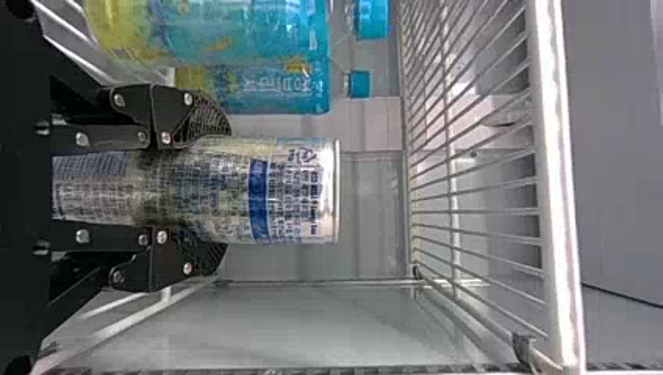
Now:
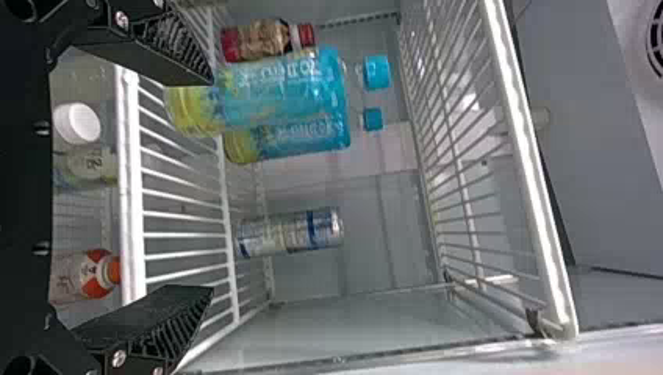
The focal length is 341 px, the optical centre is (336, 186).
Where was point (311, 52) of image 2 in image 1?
out of view
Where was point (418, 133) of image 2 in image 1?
[407, 110]
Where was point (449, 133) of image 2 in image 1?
[445, 112]
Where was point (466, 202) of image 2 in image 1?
[453, 194]
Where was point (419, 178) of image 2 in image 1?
[402, 162]
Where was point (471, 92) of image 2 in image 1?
[471, 72]
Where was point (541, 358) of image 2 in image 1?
out of view
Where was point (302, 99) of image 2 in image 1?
[271, 33]
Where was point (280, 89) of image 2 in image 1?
[244, 15]
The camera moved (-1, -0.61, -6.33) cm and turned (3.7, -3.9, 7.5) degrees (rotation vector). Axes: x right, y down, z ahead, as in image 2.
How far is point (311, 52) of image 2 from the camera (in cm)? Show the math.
Same point in image 1: out of view, so can't triangulate
Depth by eye ~ 30.6 cm
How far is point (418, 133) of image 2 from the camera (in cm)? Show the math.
Same point in image 1: (407, 110)
Lens distortion: small
Without the rotation = (407, 110) rotated by (-3.7, 3.9, -7.5) degrees = (421, 122)
Shift in y = 122 - 133 = -11 px
Pixels from centre = 122 - 186 = -64 px
Depth = (focal length * move down - pixels from centre * move ahead) / shift = (341 * (-0.61) - (-64) * (-6.33)) / (-11) = (-208.01 - 405.12) / (-11) = -613.13 / (-11) = 55.7 cm
